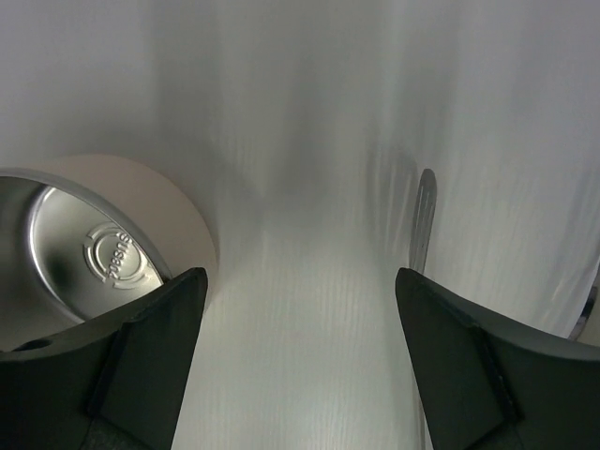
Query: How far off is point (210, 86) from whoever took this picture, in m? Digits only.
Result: 0.173
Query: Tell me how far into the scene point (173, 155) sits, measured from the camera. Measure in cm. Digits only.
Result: 18.4
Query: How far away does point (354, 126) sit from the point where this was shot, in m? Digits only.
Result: 0.174
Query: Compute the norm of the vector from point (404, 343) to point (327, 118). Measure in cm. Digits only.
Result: 13.2
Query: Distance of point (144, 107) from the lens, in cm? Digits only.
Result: 17.7
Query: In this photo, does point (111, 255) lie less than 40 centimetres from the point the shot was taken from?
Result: Yes
